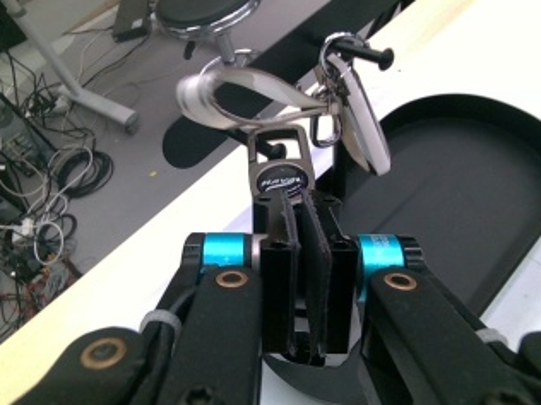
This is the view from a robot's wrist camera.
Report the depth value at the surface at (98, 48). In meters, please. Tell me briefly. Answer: Looks like 1.87 metres.
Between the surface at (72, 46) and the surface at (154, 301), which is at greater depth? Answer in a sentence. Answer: The surface at (72, 46) is further away.
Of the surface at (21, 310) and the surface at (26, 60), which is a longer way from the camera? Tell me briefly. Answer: the surface at (26, 60)
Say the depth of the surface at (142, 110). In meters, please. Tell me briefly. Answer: 1.51 metres, roughly.
